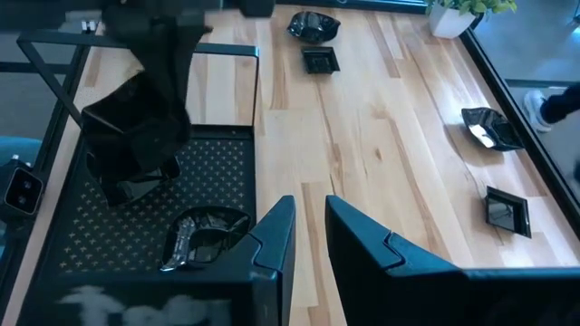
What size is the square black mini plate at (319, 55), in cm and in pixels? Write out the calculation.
True size ~ 5.9 cm
Edges: (304, 60), (336, 60)
Apparent size = 336 - 304 = 32 px
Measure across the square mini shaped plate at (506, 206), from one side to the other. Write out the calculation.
True size ~ 6.2 cm
Edges: (486, 204), (528, 219)
Apparent size = sqrt((528 - 486)**2 + (219 - 204)**2) = 45 px
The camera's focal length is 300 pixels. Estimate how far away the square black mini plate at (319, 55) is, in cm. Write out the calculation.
Depth = focal length * true size / apparent size = 300 * 5.9 / 32 = 55.3 cm
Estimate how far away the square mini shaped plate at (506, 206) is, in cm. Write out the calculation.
Depth = focal length * true size / apparent size = 300 * 6.2 / 45 = 41.3 cm
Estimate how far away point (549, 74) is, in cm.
205.2
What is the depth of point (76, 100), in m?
0.42
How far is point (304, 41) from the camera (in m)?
0.56
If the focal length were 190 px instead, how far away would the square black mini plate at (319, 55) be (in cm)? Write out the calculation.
Depth = focal length * true size / apparent size = 190 * 5.9 / 32 = 35.0 cm
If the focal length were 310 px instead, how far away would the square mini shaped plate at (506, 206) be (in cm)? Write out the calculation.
Depth = focal length * true size / apparent size = 310 * 6.2 / 45 = 42.7 cm
